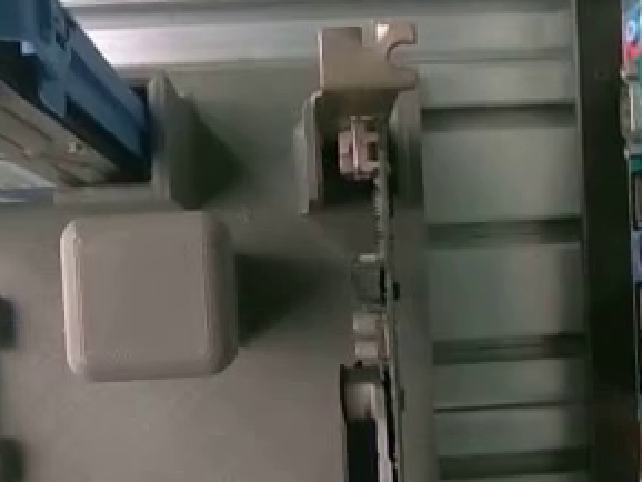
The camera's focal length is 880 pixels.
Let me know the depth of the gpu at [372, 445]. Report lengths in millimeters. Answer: 213mm
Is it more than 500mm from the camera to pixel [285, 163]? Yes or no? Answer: No
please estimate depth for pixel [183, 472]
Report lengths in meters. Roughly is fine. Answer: 0.29m
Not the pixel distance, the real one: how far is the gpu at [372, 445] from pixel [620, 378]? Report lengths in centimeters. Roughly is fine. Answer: 11cm
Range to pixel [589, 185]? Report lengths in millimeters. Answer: 282mm
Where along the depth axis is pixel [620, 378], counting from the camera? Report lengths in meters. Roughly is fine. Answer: 0.28m
